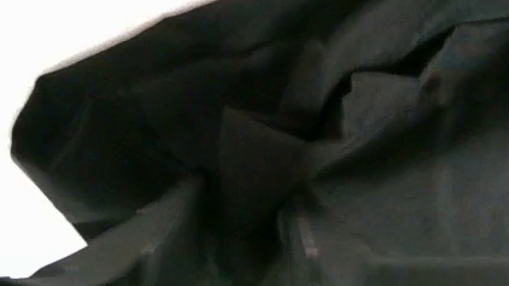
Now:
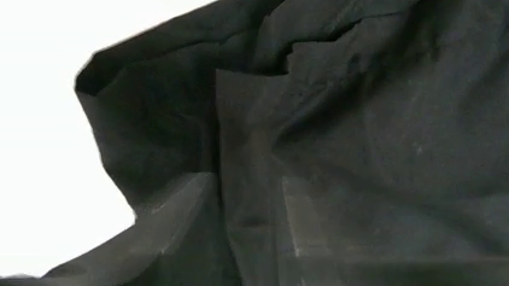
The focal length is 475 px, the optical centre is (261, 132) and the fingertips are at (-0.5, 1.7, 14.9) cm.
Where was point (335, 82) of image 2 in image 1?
[399, 114]
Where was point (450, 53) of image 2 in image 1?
out of view
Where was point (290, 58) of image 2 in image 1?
[345, 101]
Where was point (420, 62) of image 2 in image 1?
out of view
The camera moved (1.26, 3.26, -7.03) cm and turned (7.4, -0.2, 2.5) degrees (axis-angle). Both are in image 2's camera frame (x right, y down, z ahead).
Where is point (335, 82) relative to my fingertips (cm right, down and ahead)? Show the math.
Match in image 1: (399, 114)
Lens distortion: small
Without the rotation = (399, 114) rotated by (-7.4, 0.2, -2.5) degrees = (402, 169)
Disparity in y = 169 - 82 = 87 px
Pixels from centre = 169 - 132 = 37 px
Depth = (focal length * move down - pixels from centre * move ahead) / disparity = (475 * 3.26 - 37 * (-7.03)) / 87 = (1548.5 - (-260.11)) / 87 = 1808.61 / 87 = 20.8 cm
Right of the camera = (x - centre x) * depth / focal length = (335 - 261) * 20.8 / 475 = 3.2 cm
Down from the camera = (y - centre y) * depth / focal length = (82 - 132) * 20.8 / 475 = -2.2 cm
Offset = (right, down, depth) - fingertips = (3.2, -2.2, 20.8) - (-0.5, 1.7, 14.9) = (3.7, -3.9, 5.9) cm
Between the fingers? no
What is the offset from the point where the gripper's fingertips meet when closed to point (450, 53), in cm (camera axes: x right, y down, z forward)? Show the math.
Match in image 1: out of view, so can't triangulate
Depth ≈ 19.5 cm
Right of the camera = (x - centre x) * depth / focal length = (450 - 261) * 19.5 / 475 = 7.8 cm
Down from the camera = (y - centre y) * depth / focal length = (53 - 132) * 19.5 / 475 = -3.2 cm
Offset = (right, down, depth) - fingertips = (7.8, -3.2, 19.5) - (-0.5, 1.7, 14.9) = (8.3, -4.9, 4.6) cm
Between the fingers? no
